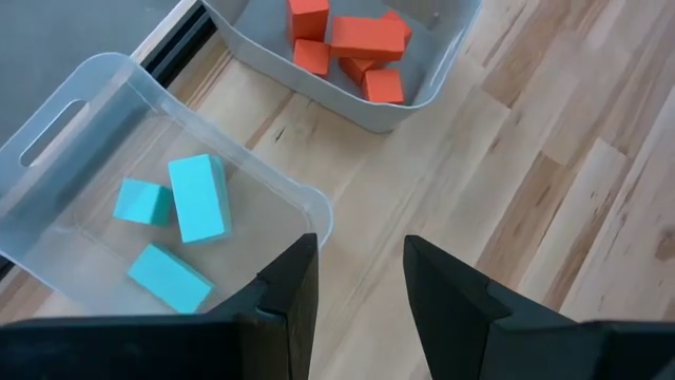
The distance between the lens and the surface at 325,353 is 27.8cm.
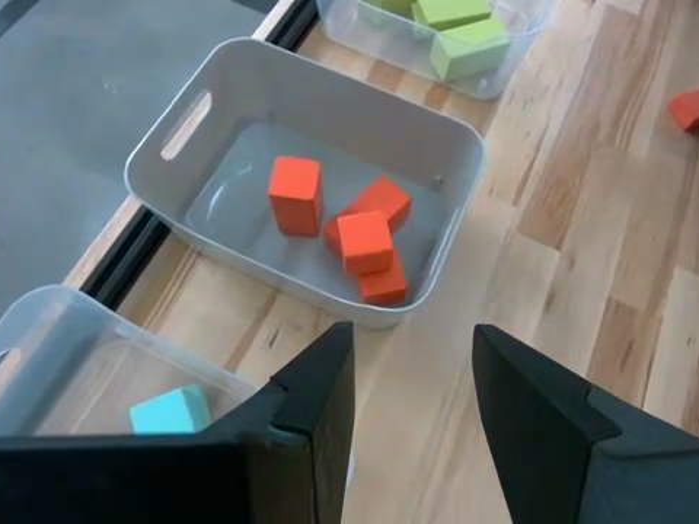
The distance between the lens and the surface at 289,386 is 7.5cm.
